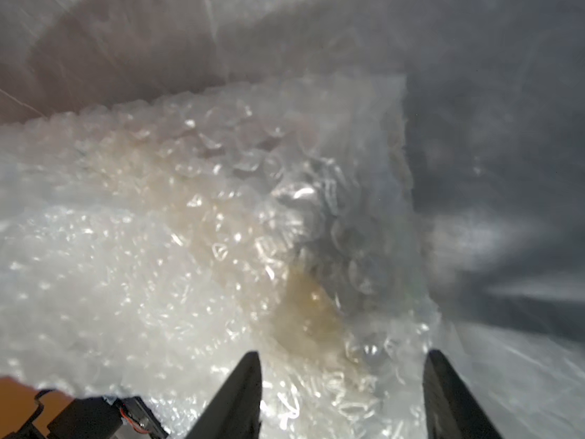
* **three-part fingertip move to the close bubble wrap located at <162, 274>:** 6cm to the left; 1cm up; 3cm forward.
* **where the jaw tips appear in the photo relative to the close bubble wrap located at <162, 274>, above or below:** Below.
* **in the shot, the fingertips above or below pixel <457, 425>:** Above.
